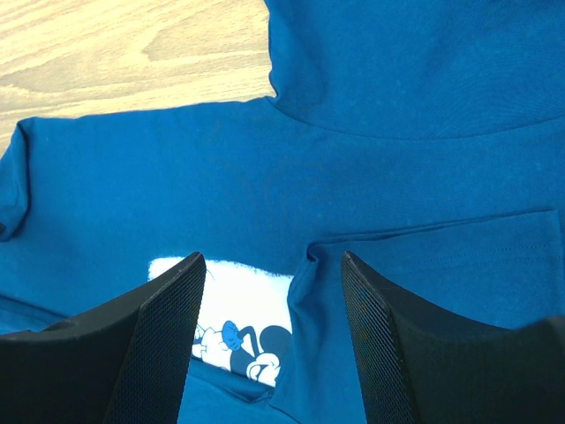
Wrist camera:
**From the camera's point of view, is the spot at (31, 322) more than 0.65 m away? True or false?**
False.

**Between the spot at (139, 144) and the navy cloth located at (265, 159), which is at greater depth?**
The spot at (139, 144) is more distant.

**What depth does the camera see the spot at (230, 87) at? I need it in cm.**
It's roughly 24.5 cm from the lens.

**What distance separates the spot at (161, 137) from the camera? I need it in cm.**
Roughly 27.0 cm.

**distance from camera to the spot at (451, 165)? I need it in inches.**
7.8 in, roughly.

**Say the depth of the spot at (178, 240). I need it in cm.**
Roughly 27.6 cm from the viewpoint.

